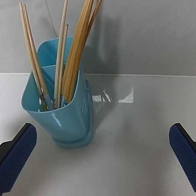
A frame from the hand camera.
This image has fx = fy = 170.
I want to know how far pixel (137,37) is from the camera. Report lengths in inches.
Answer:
11.7 in.
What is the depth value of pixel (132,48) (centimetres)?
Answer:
32.3 cm.
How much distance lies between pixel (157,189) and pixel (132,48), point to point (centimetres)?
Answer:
27.1 cm.
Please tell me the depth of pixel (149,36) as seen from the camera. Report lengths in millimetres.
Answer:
292 mm.
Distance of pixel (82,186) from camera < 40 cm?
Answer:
Yes.
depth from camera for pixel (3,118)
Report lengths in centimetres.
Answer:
36.0 cm.
